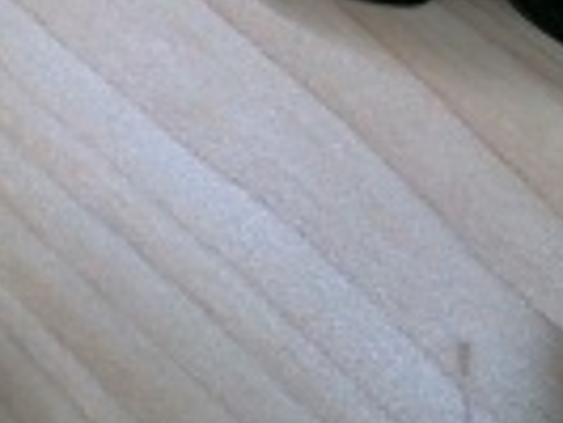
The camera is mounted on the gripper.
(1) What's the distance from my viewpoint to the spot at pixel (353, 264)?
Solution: approximately 11.4 centimetres
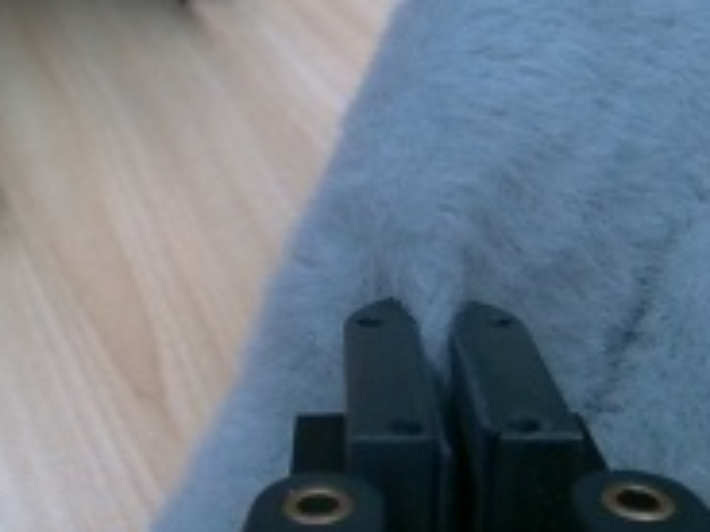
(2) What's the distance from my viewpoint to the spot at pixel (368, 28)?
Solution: approximately 24.7 centimetres
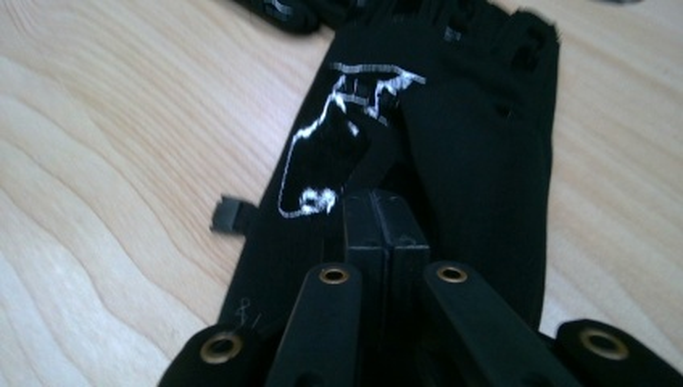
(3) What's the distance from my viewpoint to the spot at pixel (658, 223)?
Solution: approximately 13.1 centimetres
